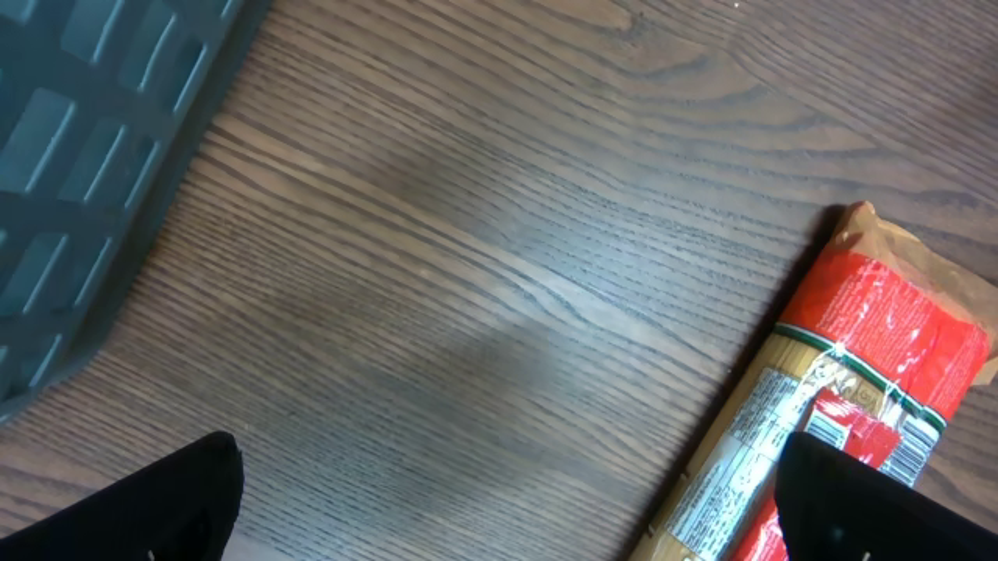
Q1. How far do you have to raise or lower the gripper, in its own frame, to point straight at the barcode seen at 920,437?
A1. Down: 7.8 centimetres.

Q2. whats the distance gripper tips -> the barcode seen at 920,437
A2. Roughly 21.1 centimetres.

